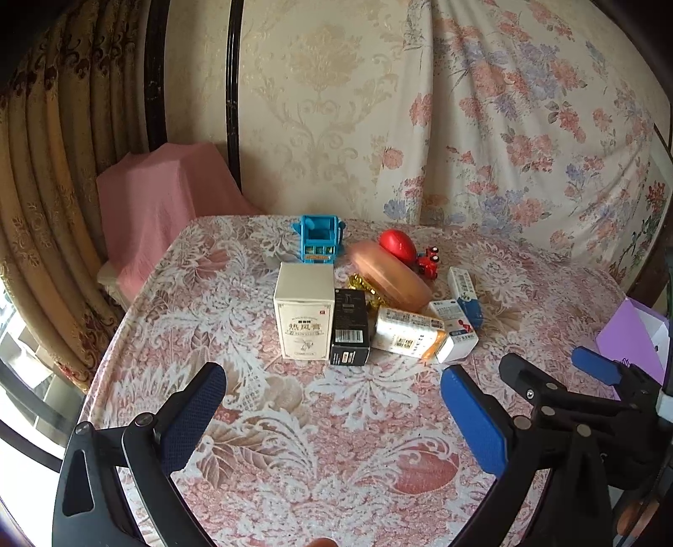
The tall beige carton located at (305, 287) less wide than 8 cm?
yes
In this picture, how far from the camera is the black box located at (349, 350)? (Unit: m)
0.254
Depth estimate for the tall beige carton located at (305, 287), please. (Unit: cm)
22.2
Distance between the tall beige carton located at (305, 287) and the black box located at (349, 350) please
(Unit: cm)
8.0
